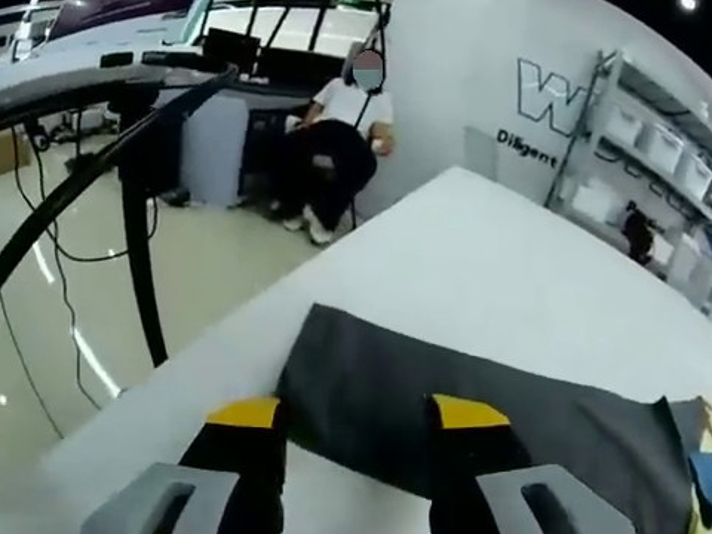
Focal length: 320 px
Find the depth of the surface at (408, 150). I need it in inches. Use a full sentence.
The distance from the camera to the surface at (408, 150) is 92.8 inches.
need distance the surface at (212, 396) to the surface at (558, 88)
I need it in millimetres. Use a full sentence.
The straight-line distance between the surface at (212, 396) and the surface at (558, 88) is 2709 millimetres.
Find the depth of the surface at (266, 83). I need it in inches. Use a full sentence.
The surface at (266, 83) has a depth from the camera of 85.9 inches.
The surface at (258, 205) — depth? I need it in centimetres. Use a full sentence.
In this image, the depth of the surface at (258, 205) is roughly 204.6 centimetres.
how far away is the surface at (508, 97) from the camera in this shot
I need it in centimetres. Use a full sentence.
Looking through the camera, the surface at (508, 97) is about 196.4 centimetres away.
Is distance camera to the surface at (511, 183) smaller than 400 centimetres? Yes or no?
yes
